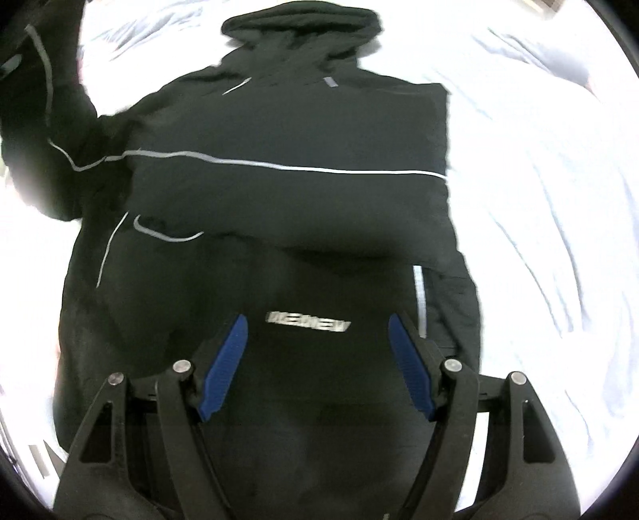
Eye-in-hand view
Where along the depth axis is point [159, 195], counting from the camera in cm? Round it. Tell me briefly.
24 cm or so.

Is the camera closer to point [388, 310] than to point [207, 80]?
Yes.

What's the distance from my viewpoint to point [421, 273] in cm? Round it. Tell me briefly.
Looks like 22 cm.

